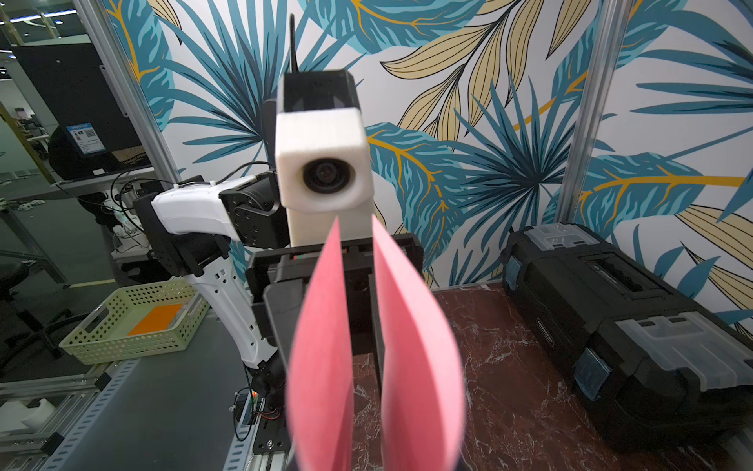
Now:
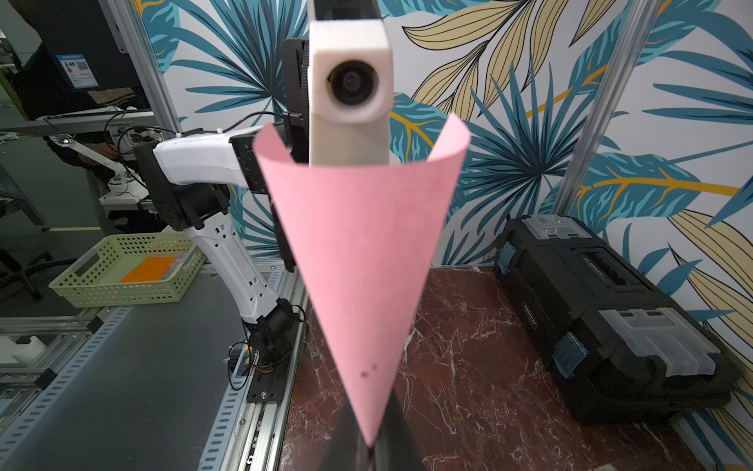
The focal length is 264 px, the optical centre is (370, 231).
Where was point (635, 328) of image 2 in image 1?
[658, 339]
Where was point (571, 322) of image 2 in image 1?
[588, 337]
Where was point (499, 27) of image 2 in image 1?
[474, 50]
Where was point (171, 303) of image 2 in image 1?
[178, 352]
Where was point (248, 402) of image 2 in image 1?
[255, 453]
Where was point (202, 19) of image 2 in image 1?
[194, 79]
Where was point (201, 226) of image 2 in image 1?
[201, 273]
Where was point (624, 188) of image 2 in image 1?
[625, 189]
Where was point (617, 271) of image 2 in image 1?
[631, 276]
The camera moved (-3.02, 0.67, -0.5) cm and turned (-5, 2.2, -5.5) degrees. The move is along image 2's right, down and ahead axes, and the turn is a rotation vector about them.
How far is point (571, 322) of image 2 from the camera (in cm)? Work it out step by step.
Same point in image 1: (588, 337)
Lens distortion: small
With the camera's turn undone = (588, 337) rotated by (5, -2.2, 5.5) degrees = (556, 327)
Disparity in x = 556 - 571 = -15 px
Pixels from centre = 556 - 370 = 186 px
Depth = (focal length * move right - pixels from centre * move ahead) / disparity = (264 * (-3.02) - 186 * (-0.5)) / (-15) = (-797.28 - (-93)) / (-15) = -704.28 / (-15) = 47.0 cm
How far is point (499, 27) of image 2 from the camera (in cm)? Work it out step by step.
Same point in image 1: (474, 50)
Lens distortion: small, but non-square pixels can throw off triangulation
Depth ~ 53.6 cm
